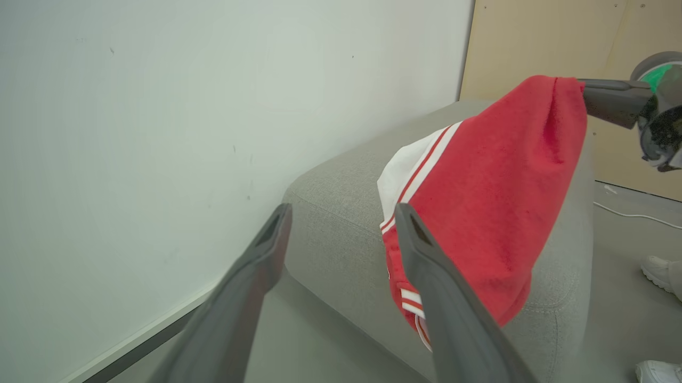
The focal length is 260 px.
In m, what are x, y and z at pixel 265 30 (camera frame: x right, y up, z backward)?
(-0.171, 0.370, -0.542)

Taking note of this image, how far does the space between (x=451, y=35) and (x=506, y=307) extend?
140.3 cm

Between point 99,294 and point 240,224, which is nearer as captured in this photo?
point 99,294

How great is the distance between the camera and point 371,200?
1.557 feet

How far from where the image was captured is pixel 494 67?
48.60 inches

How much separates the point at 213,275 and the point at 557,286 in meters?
0.688

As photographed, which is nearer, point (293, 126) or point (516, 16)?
point (293, 126)

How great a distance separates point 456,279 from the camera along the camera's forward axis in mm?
77

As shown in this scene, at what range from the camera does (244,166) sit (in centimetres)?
61.3

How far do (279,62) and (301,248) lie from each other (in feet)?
1.422

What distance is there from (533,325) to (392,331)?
211mm

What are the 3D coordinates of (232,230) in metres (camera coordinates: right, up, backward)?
(-0.281, -0.072, -0.641)

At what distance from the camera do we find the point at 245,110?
56.9 centimetres

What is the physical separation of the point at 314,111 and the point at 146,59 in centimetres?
40.2

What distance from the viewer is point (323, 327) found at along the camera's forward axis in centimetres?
62.2

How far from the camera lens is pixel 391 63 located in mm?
921

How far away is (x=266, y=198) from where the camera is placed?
694mm

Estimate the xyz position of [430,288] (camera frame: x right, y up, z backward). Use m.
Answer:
(0.027, -0.028, -0.082)

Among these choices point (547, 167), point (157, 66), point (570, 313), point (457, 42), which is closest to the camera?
point (547, 167)

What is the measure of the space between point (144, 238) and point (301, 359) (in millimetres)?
416

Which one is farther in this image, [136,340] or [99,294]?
[136,340]

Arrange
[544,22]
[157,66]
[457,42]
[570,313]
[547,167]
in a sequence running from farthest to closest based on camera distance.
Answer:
[457,42], [544,22], [157,66], [570,313], [547,167]

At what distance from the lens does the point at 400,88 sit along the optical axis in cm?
102.3
